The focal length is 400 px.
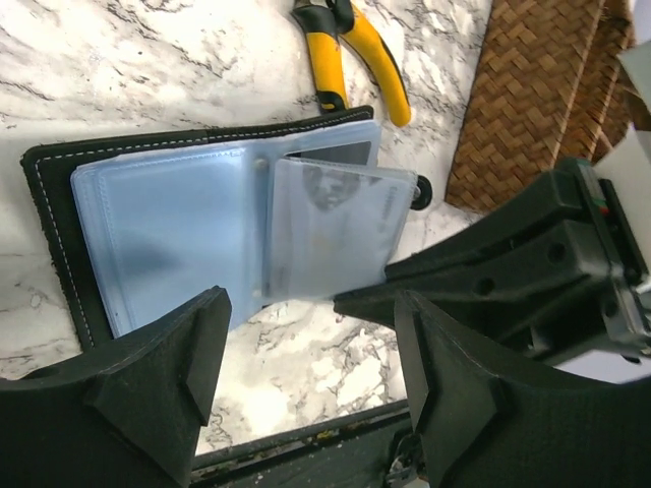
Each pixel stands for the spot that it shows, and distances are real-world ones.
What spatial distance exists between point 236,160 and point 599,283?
142 mm

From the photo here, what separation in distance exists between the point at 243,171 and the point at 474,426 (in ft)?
0.414

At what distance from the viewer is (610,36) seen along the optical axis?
0.349m

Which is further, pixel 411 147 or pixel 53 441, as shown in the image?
pixel 411 147

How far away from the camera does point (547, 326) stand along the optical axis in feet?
0.576

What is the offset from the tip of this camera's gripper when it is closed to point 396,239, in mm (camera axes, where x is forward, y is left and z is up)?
(34, -37, 23)

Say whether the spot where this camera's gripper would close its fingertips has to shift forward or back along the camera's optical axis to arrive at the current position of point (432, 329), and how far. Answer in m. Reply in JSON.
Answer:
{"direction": "back", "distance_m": 0.048}

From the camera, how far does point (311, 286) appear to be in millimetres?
203

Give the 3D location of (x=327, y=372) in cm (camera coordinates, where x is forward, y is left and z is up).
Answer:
(28.8, 0.1, -9.0)

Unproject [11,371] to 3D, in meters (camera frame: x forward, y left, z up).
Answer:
(0.142, 0.114, -0.044)

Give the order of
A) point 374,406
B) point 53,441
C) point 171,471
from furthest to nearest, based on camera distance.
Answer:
point 374,406
point 171,471
point 53,441

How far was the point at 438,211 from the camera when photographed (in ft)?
1.132

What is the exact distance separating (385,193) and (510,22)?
238 mm

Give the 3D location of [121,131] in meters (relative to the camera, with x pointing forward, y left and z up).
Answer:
(0.147, 0.077, 0.044)

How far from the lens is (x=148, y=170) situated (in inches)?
5.43

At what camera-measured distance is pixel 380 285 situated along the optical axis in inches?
7.90

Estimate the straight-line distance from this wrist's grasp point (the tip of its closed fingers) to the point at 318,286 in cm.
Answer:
5.4

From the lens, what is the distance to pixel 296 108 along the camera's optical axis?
20.3 centimetres

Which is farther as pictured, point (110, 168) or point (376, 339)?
point (376, 339)

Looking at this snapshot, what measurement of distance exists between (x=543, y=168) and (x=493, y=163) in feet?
0.123

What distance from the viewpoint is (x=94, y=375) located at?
0.227 feet

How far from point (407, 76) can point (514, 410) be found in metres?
0.249

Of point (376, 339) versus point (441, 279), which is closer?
point (441, 279)

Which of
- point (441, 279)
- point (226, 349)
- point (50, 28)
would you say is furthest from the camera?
point (226, 349)

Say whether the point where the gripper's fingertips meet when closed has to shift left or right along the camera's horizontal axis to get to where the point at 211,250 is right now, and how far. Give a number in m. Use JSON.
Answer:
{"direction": "left", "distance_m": 0.044}

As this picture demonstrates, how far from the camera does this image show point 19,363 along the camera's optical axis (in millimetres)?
143

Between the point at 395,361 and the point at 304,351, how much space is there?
130 millimetres
